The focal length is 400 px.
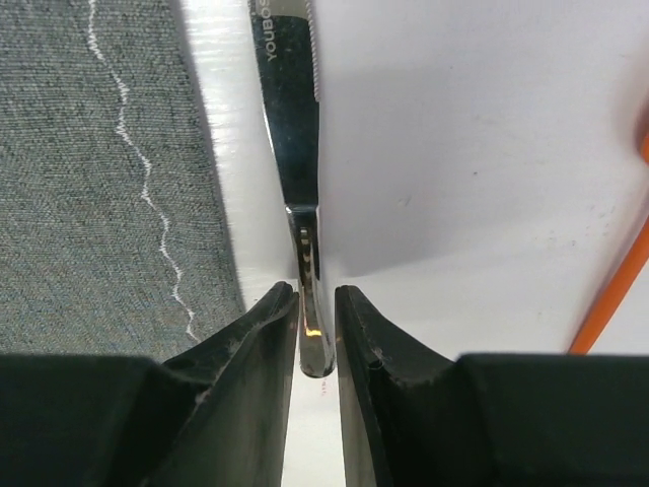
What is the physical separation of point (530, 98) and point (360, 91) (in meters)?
0.05

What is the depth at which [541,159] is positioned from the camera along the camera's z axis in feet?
0.43

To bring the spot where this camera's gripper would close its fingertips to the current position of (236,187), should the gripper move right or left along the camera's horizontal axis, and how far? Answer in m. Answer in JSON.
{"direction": "left", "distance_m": 0.026}

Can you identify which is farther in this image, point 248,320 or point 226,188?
point 226,188

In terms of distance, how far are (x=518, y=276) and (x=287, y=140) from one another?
0.11m

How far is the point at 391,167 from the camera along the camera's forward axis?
0.13 metres

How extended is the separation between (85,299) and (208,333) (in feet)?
0.16

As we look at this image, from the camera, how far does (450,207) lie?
0.467ft

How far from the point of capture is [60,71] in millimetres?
106

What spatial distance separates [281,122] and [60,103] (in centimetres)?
6.2

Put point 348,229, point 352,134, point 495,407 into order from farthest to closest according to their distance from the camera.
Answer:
point 348,229
point 352,134
point 495,407

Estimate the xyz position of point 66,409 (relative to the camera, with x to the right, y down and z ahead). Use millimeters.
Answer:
(-20, 13, 31)

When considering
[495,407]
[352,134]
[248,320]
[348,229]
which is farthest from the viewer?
[348,229]

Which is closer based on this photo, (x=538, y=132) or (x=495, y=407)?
(x=495, y=407)

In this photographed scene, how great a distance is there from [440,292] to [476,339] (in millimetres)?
41

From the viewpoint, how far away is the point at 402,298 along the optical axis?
169mm

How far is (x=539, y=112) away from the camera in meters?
0.12

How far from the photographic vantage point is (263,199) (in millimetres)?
135

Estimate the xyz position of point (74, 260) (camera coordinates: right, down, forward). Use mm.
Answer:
(-90, 7, 144)

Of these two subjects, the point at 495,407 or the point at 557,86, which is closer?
the point at 495,407

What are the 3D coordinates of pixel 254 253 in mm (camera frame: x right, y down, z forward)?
(-25, 5, 149)

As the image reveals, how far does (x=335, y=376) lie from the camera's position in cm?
20.1

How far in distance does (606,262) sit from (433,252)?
3.00 inches

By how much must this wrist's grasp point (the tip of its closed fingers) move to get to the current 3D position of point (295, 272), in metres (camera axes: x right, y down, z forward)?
(-0.008, -0.006, 0.007)

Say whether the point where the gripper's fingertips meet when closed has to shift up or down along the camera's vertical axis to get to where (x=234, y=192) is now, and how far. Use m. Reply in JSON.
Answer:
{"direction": "up", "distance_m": 0.035}

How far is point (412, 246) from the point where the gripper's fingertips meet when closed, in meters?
0.04

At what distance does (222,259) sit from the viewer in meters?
0.14
